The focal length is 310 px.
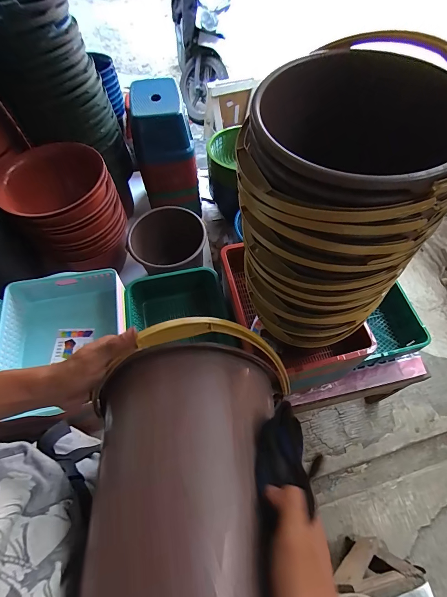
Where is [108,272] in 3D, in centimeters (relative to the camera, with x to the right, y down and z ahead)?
(-29.2, -6.7, 80.4)

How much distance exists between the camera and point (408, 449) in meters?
1.30

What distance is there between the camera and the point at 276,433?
30.8 cm

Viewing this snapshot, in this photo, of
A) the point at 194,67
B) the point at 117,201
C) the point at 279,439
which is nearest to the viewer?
the point at 279,439

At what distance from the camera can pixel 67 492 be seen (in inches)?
14.89

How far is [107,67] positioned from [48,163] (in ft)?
1.93

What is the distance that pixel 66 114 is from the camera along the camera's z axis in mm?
865

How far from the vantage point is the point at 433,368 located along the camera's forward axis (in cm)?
141.4

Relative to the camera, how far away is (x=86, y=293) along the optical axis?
0.85m

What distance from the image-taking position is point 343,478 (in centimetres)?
125.8

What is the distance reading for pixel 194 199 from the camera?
121.5 centimetres

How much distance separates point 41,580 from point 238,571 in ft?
0.60

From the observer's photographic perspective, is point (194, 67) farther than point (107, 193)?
Yes

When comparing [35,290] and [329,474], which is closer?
[35,290]

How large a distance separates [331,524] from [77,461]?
114.3cm

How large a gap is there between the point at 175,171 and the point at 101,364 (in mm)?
922

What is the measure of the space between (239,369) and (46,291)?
26.01 inches

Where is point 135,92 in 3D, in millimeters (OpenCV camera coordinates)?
(-285, -670, 1018)

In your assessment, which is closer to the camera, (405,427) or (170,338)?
(170,338)

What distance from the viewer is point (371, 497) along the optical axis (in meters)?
1.21

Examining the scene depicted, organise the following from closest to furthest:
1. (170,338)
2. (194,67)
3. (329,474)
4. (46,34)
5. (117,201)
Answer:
(170,338) < (46,34) < (117,201) < (329,474) < (194,67)

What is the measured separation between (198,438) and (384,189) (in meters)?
0.31

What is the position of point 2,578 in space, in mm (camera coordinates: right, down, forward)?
(-190, 242, 276)
